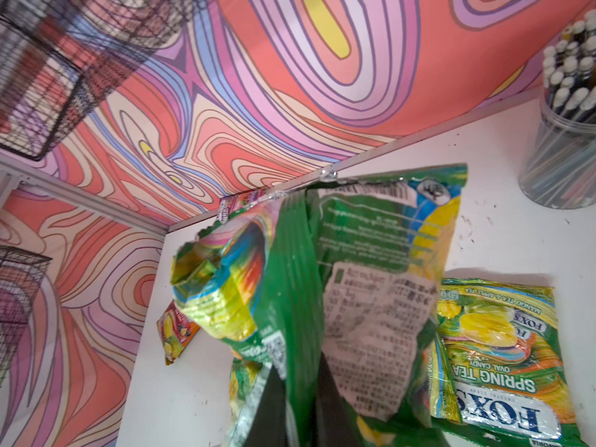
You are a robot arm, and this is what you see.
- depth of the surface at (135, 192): 69 cm
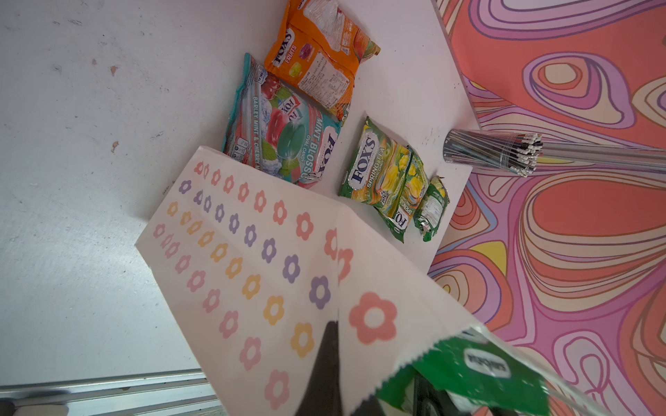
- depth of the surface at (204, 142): 27 cm
